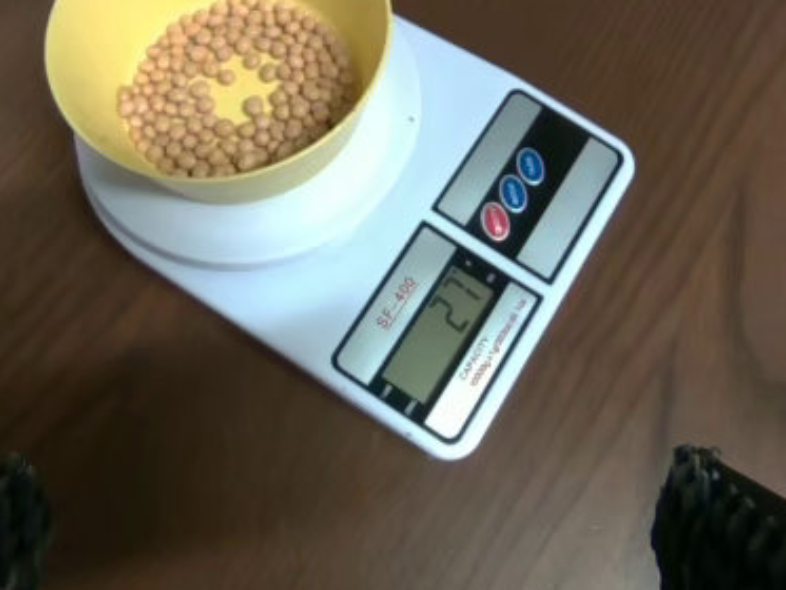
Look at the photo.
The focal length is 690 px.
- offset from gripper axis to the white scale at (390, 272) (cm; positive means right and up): (+1.3, -5.0)
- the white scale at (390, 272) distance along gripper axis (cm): 16.3
